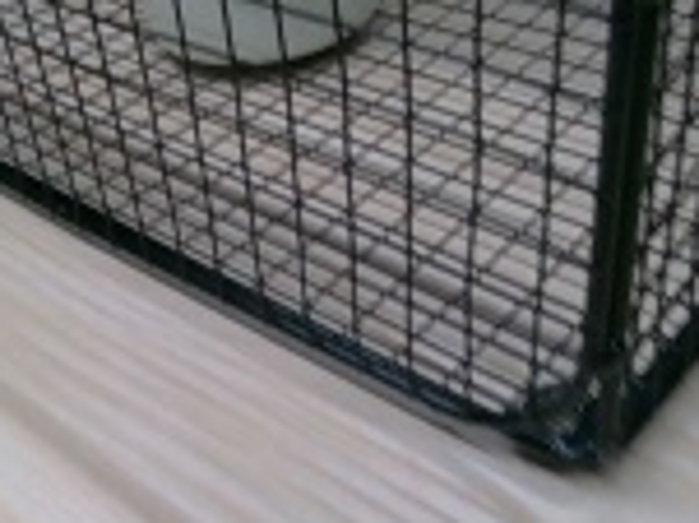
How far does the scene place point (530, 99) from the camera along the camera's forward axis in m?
0.293

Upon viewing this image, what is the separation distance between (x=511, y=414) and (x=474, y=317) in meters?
0.036

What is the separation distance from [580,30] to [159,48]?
0.437ft

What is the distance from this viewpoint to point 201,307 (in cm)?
23.8

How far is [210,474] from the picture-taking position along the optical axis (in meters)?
0.199

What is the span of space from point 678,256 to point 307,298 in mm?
83

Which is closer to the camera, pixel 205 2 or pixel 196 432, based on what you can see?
pixel 196 432

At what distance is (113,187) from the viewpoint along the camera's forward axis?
27.7cm

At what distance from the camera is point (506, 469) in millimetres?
194

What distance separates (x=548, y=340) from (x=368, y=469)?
1.94 inches

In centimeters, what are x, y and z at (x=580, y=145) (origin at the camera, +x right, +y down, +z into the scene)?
(5.9, -2.9, 27.1)

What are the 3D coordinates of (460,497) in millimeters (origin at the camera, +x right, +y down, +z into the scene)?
(21, 45, 190)

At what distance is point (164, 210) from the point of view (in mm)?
267

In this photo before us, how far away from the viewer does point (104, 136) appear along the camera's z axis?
0.980ft

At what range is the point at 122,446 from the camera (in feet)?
0.677

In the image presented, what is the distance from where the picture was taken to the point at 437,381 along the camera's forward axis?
0.694 ft

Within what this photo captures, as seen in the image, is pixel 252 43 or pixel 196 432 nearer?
pixel 196 432

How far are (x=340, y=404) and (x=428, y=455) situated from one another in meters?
0.023

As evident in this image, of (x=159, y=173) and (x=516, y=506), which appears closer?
(x=516, y=506)

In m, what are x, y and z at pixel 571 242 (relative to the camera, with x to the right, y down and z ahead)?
(0.051, -0.004, 0.240)

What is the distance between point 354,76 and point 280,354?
0.118m
